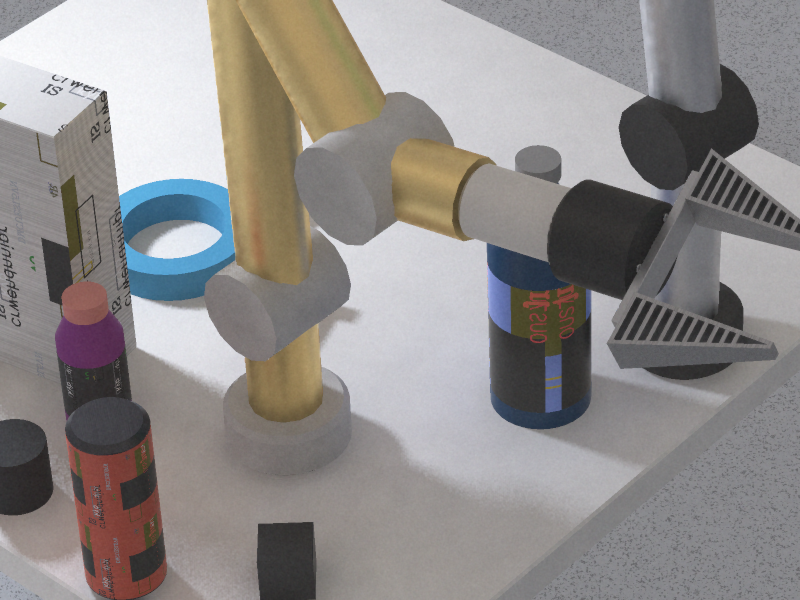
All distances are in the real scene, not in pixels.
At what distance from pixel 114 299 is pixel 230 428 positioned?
136mm

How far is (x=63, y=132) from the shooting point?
2.05 meters

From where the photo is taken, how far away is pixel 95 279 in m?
2.14

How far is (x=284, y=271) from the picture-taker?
79.46 inches

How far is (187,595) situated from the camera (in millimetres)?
2024

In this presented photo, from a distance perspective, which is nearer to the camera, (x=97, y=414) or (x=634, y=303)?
(x=634, y=303)

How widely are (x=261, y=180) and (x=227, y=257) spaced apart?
288mm

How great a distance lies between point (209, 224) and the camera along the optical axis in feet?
7.62

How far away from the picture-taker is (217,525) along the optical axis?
2.07 m

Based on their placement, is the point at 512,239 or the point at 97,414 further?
the point at 97,414

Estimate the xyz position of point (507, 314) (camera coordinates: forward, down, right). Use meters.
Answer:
(2.081, 0.010, 0.071)

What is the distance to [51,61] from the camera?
2.49 metres

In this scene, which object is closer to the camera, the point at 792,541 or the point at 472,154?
the point at 472,154

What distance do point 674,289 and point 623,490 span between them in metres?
0.15

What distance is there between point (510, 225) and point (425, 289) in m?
0.48

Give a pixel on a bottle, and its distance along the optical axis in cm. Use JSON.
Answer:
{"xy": [537, 328], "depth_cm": 207.8}

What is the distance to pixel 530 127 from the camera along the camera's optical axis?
2.40 metres

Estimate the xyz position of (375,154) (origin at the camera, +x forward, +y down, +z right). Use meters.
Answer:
(1.810, -0.084, -0.014)
